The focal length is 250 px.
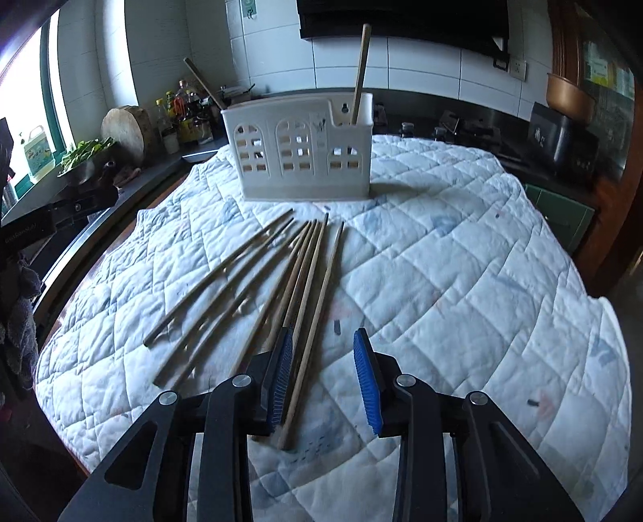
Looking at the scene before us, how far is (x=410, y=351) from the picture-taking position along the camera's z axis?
17.4 centimetres

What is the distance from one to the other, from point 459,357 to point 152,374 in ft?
0.85

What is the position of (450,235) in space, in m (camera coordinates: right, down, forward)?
(0.157, -0.047, 0.267)

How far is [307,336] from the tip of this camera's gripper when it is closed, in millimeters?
62

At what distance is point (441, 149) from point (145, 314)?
0.64 m

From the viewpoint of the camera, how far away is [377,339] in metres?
0.18

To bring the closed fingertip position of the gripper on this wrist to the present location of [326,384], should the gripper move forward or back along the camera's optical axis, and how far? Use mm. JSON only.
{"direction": "forward", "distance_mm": 33}

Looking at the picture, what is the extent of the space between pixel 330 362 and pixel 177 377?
0.13m

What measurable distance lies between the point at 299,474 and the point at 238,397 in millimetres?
101

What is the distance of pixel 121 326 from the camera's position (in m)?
0.20

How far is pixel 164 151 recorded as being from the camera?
0.78 meters

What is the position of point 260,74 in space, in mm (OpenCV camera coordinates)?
(-286, -953, 870)

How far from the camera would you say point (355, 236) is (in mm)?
273

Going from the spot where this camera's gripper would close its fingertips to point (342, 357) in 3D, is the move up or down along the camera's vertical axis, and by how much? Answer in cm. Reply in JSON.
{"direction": "down", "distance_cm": 2.6}

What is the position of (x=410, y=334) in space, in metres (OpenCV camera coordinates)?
(0.072, 0.048, 0.185)

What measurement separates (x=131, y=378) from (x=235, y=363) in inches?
4.50

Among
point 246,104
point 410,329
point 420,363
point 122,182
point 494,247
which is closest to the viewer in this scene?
point 420,363

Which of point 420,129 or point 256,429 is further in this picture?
point 420,129

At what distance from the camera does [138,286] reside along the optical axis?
0.25m

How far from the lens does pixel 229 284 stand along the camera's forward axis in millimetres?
230

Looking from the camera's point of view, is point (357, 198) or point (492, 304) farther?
point (357, 198)

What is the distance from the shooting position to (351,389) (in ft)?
0.52

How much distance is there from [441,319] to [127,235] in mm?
498

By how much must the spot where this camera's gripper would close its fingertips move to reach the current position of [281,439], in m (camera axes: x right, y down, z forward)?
(-0.026, 0.072, 0.006)

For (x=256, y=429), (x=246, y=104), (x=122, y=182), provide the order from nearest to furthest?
(x=256, y=429) < (x=246, y=104) < (x=122, y=182)

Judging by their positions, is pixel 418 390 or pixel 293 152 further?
pixel 293 152

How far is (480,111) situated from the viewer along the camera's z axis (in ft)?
2.46
